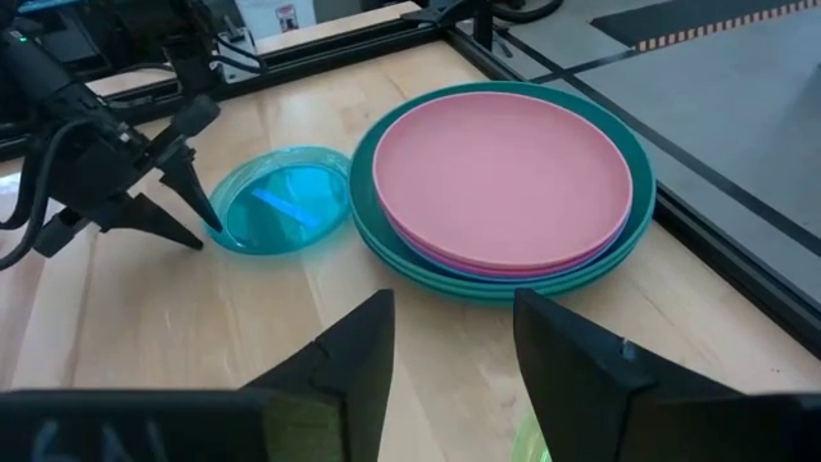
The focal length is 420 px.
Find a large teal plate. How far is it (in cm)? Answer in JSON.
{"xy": [382, 241], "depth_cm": 31.7}
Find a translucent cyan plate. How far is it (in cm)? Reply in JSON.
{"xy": [280, 200], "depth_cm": 42.6}
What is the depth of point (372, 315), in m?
0.088
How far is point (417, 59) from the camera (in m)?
0.609
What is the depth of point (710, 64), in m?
2.252
